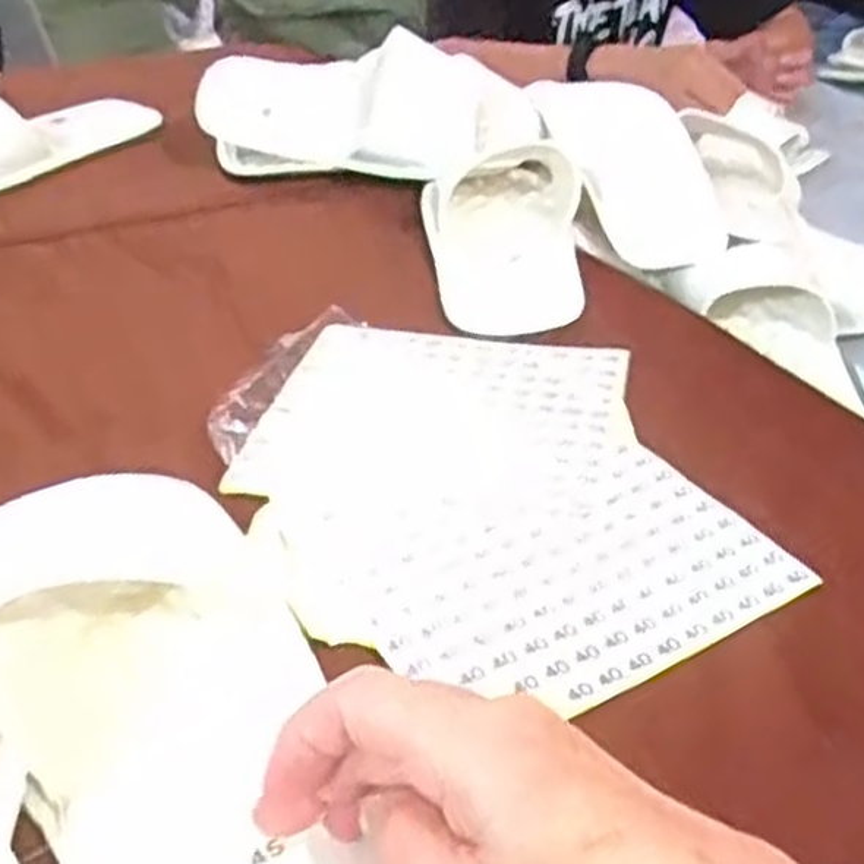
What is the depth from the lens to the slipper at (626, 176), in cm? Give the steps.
Edge pixels: (589, 82), (690, 265)
True size parallel to the image plane ≈ 15.0 cm
Apparent size = sqrt((690 - 589)^2 + (265 - 82)^2) = 209 px
Focal length ≈ 1090 px
Depth = focal length * true size / apparent size = 1090 * 15.0 / 209 = 78.2 cm
